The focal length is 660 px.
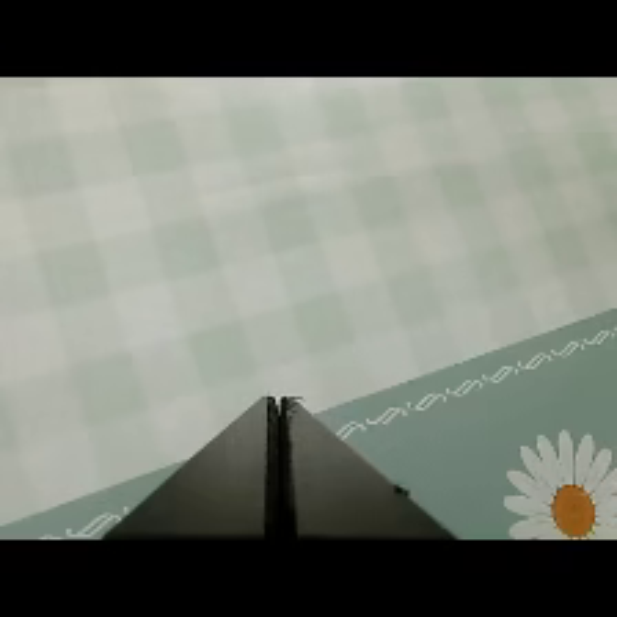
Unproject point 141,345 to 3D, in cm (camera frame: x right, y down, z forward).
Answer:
(-9.4, 1.7, 42.7)

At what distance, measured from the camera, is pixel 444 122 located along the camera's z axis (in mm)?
546

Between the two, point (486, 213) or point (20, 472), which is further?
point (486, 213)

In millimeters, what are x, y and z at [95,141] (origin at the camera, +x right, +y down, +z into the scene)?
(-131, -121, 451)

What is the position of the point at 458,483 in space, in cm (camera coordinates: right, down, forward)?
(12.1, 11.7, 46.9)

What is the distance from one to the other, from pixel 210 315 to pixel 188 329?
0.71 inches

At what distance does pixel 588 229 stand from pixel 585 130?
9.7 cm

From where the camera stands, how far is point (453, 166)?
0.537 metres

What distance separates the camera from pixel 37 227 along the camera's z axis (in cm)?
42.6

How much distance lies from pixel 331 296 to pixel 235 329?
0.076 m

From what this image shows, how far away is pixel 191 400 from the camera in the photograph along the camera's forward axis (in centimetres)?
42.7

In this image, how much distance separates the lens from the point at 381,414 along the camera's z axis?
18.31 inches

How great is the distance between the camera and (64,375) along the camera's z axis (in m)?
0.408

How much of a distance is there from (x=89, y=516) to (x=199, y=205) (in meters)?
0.217

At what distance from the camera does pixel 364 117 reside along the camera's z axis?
0.523 m

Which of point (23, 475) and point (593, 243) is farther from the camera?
point (593, 243)

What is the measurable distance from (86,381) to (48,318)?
4.7cm

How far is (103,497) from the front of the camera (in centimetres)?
39.7

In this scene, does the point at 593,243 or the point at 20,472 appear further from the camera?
the point at 593,243

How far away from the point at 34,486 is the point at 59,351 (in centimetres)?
8.2

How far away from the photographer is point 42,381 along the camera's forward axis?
0.404 meters
